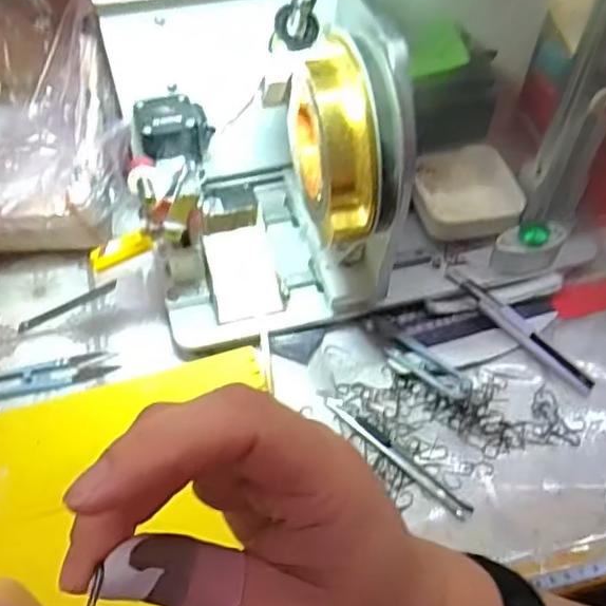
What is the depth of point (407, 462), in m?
0.44
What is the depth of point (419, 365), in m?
0.47
